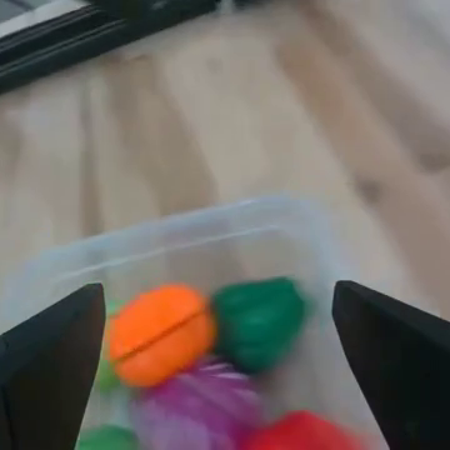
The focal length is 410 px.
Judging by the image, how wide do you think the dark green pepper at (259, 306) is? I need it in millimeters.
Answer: 41
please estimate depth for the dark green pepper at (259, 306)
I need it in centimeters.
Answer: 19.2
